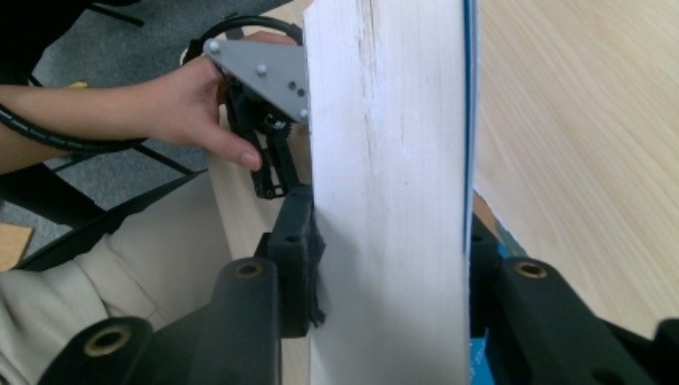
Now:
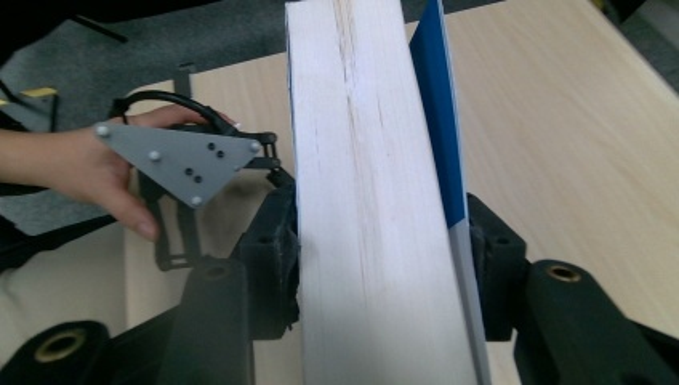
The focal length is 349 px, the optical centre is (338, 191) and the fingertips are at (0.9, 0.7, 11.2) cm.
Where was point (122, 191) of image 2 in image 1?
[217, 127]
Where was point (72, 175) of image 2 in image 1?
[169, 117]
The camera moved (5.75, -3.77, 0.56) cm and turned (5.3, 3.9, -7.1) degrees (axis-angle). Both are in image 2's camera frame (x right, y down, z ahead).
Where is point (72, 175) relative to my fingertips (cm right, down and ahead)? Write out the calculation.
In image 1: (169, 117)
Lens distortion: small
With the camera's turn undone = (169, 117) rotated by (-5.3, -3.9, 7.1) degrees = (151, 126)
Shift in x = 151 − 72 = 79 px
Pixels from centre = 151 − 338 = -187 px
Depth = (focal length × move right − pixels from centre × move ahead) / shift = (349 × 5.75 − (-187) × 0.56) / 79 = (2006.75 − (-104.72)) / 79 = 2111.47 / 79 = 26.7 cm
Right of the camera ≈ -20.6 cm
Down from the camera ≈ -1.3 cm
Offset = (right, down, depth) − fingertips = (-20.6, -1.3, 26.7) − (0.9, 0.7, 11.2) = (-21.5, -2.0, 15.5) cm
Would the fingertips close on that exact spot? no
